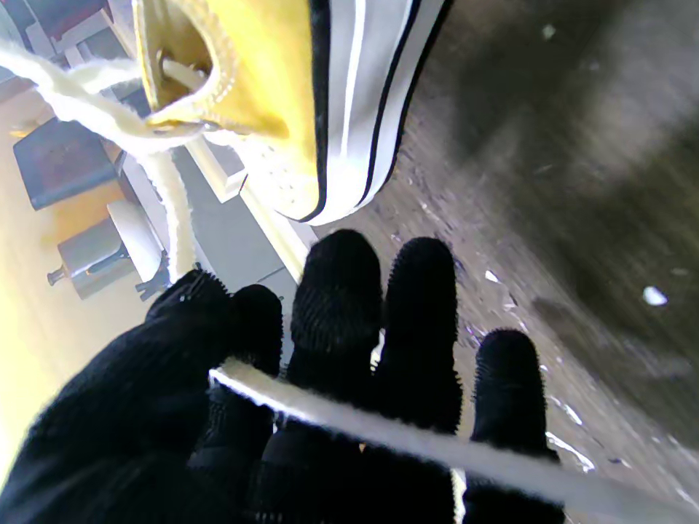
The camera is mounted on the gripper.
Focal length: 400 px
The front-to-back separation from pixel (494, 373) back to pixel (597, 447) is 4 centimetres.
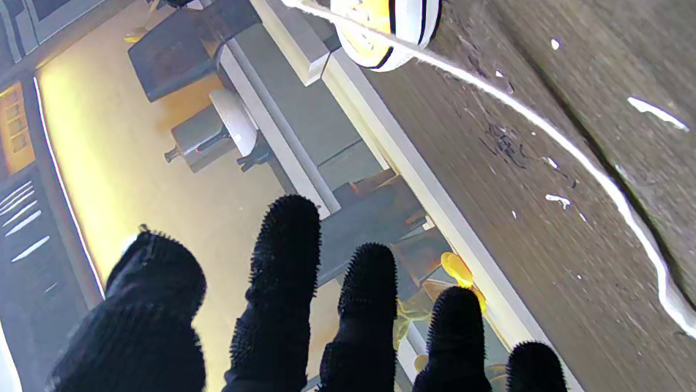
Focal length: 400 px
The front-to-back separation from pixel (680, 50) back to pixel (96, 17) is 67 centimetres.
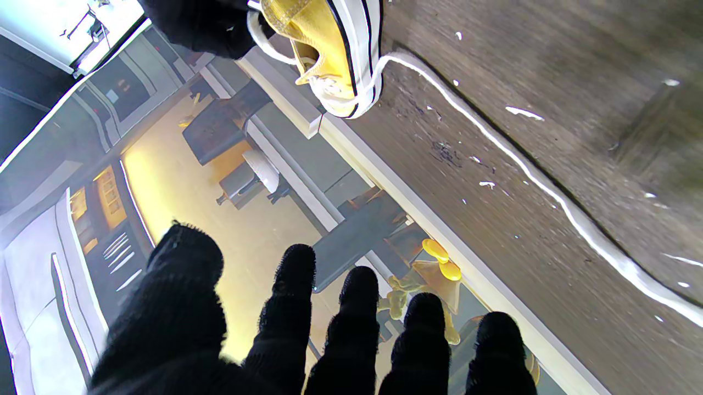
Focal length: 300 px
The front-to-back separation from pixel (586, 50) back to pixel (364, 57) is 13 centimetres.
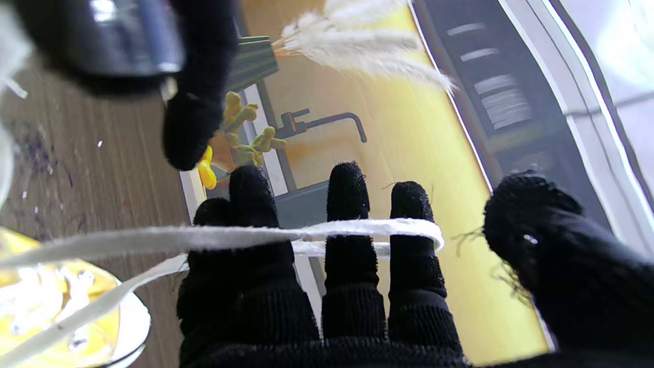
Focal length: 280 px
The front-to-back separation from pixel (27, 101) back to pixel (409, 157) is 33 centimetres.
